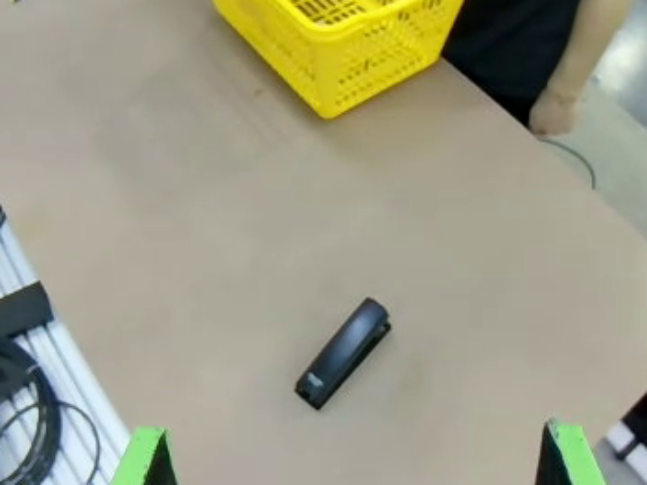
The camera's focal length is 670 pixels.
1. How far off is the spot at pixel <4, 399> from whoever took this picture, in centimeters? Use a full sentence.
From where the picture was taken, the spot at pixel <4, 399> is about 79 cm away.
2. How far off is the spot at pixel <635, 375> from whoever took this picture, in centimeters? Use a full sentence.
From where the picture was taken, the spot at pixel <635, 375> is about 66 cm away.
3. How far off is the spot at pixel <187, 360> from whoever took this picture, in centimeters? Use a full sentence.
From where the picture was taken, the spot at pixel <187, 360> is about 68 cm away.
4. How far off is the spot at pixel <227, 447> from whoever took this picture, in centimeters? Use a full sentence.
From where the picture was taken, the spot at pixel <227, 447> is about 63 cm away.
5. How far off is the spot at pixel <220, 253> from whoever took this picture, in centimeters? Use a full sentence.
From where the picture was taken, the spot at pixel <220, 253> is about 74 cm away.
